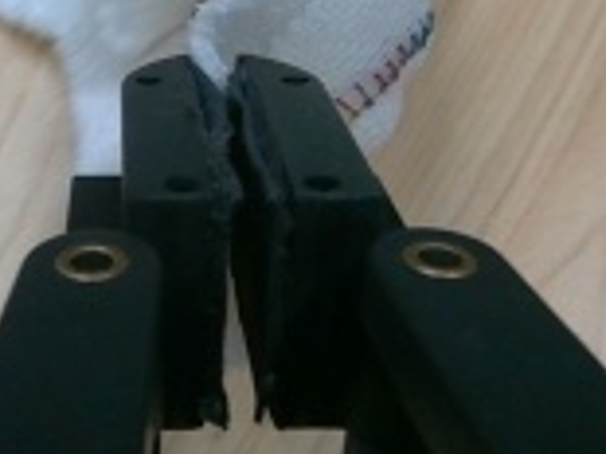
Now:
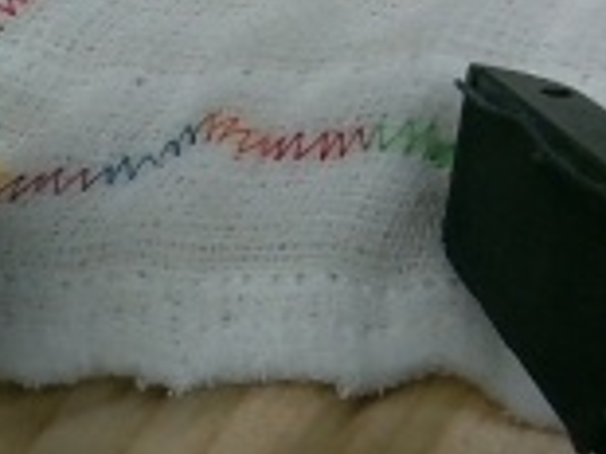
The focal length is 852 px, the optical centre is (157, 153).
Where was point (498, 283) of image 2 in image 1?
on the gripper
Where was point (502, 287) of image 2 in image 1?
on the gripper
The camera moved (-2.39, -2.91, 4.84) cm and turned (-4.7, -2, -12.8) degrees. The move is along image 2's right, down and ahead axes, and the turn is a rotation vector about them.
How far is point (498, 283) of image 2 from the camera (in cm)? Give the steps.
Match in image 1: it moves with the camera, so can't triangulate
Depth by eye: about 8.4 cm
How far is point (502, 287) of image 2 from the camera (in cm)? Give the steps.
Match in image 1: it moves with the camera, so can't triangulate
Depth by eye: about 8.4 cm
